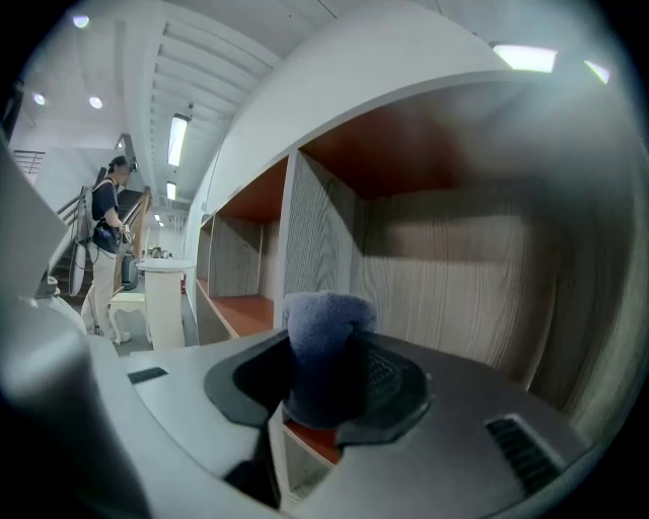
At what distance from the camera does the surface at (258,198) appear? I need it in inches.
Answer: Measured from the camera, the surface at (258,198) is 9.3 in away.
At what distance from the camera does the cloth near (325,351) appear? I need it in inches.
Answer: Measured from the camera, the cloth near (325,351) is 3.0 in away.
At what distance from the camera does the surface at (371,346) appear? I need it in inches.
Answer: Measured from the camera, the surface at (371,346) is 2.7 in away.
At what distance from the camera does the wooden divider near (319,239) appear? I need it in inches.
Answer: Measured from the camera, the wooden divider near (319,239) is 5.7 in away.
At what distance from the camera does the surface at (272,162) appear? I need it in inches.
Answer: Measured from the camera, the surface at (272,162) is 5.8 in away.
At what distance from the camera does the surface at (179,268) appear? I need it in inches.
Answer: Measured from the camera, the surface at (179,268) is 40.2 in away.
